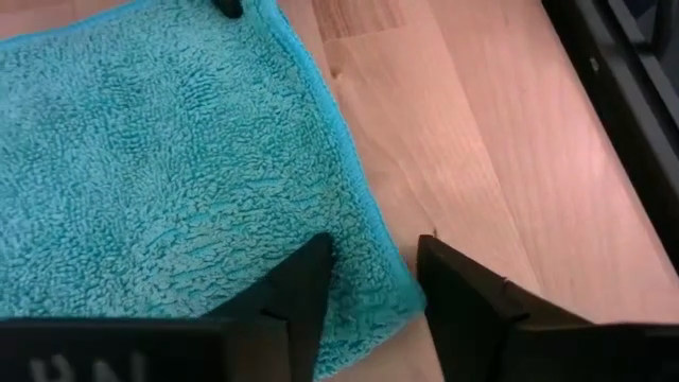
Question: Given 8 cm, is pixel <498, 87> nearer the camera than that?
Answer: no

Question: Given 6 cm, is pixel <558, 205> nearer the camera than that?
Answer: no

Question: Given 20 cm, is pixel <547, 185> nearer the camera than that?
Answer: yes

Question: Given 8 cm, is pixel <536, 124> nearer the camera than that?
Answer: no

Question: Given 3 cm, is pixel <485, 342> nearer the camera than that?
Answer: no

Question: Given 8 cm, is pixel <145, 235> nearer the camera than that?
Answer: no

